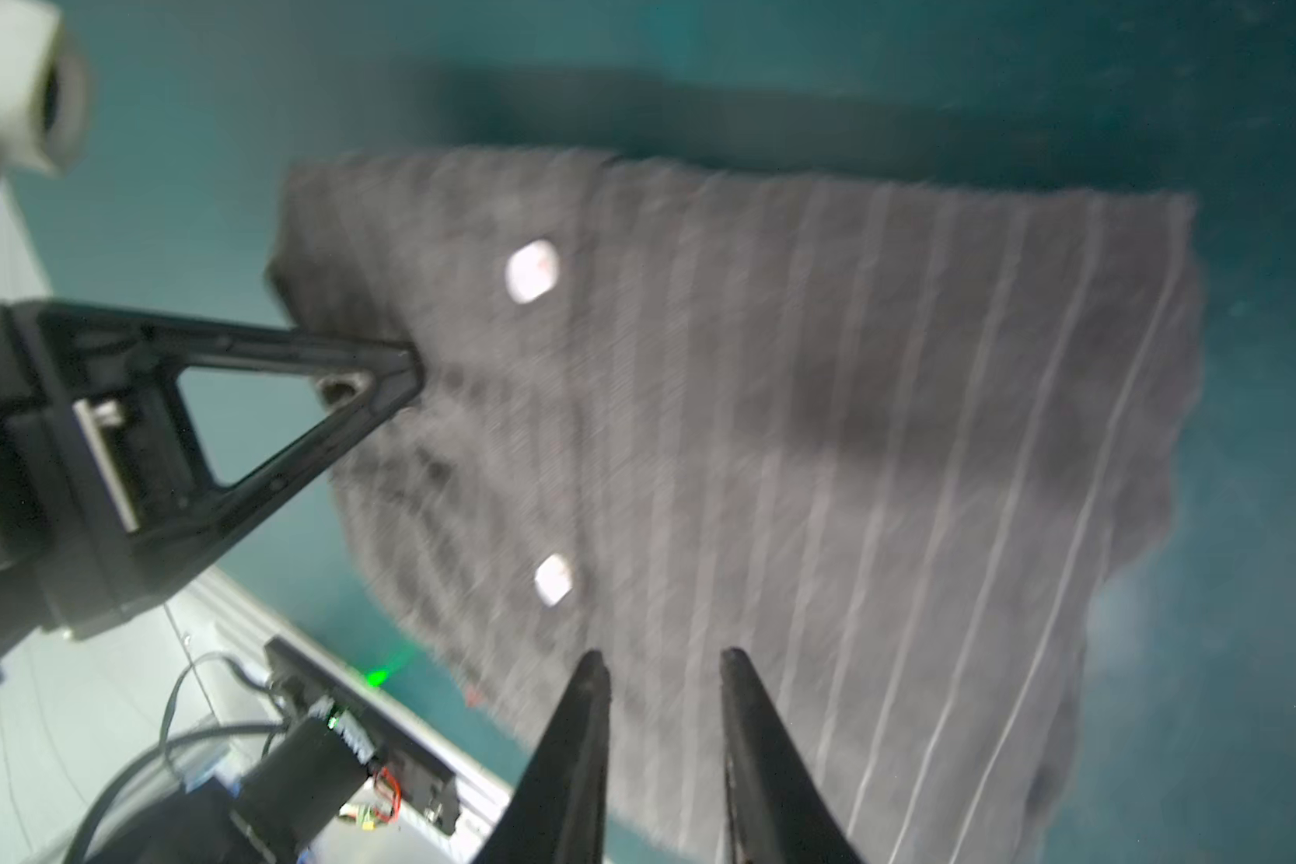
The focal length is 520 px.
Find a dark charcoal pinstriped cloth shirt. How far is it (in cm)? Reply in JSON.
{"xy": [826, 411], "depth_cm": 10.8}
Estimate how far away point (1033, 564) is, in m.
0.10
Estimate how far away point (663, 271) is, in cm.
11.3
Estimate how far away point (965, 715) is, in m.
0.11
